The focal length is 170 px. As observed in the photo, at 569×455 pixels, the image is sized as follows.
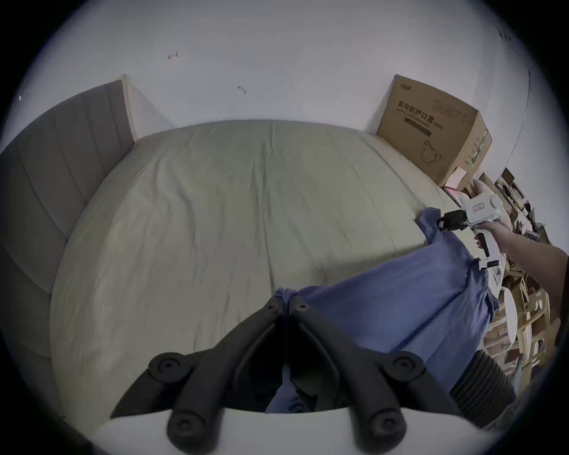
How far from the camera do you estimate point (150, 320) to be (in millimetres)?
161

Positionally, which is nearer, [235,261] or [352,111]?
[235,261]

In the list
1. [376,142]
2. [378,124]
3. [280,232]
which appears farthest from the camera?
[378,124]

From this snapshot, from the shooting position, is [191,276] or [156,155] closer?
[191,276]

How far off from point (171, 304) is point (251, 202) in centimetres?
23.1

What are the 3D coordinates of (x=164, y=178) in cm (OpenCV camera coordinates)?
(-31.6, -13.2, 35.6)

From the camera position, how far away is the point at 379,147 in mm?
731

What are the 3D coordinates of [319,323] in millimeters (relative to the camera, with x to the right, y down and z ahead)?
(17, 46, 73)

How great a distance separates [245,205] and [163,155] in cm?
40.7

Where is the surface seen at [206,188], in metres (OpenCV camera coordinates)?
(-0.175, -0.089, 0.342)

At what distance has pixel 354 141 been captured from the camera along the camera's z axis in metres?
0.708

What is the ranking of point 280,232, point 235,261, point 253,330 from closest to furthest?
point 253,330, point 235,261, point 280,232

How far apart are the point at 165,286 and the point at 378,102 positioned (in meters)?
1.344

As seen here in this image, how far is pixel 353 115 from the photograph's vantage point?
2.765 ft

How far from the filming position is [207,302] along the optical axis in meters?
0.197

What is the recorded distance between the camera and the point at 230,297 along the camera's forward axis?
20.6cm

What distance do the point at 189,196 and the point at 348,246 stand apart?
0.334m

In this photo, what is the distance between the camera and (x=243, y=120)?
2.361 ft

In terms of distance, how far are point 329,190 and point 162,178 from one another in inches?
17.07

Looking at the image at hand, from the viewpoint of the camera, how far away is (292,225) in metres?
0.301

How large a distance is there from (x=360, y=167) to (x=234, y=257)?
1.599 feet

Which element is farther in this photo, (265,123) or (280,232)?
(265,123)

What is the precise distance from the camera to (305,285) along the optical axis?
0.759 ft
